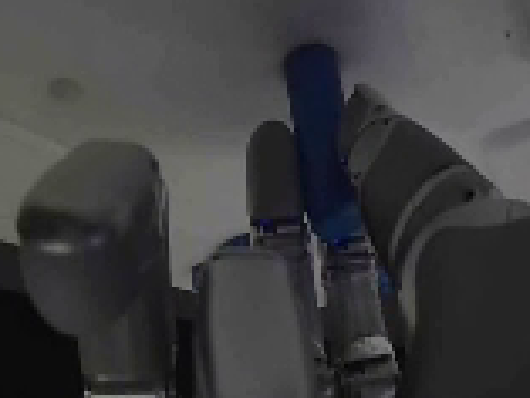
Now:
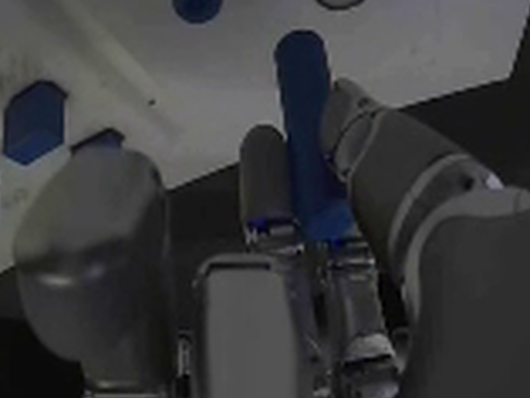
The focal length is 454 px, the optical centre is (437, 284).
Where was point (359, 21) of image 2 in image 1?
out of view
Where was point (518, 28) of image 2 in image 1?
out of view
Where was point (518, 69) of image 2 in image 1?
out of view
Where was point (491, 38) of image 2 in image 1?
out of view
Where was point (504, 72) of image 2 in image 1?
out of view
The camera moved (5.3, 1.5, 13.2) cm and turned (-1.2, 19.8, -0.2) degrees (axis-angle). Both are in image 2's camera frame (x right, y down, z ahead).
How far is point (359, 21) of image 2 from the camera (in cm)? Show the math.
Same point in image 1: out of view, so can't triangulate
Depth ≈ 16.4 cm
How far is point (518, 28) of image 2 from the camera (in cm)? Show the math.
Same point in image 1: out of view, so can't triangulate
Depth ≈ 20.9 cm
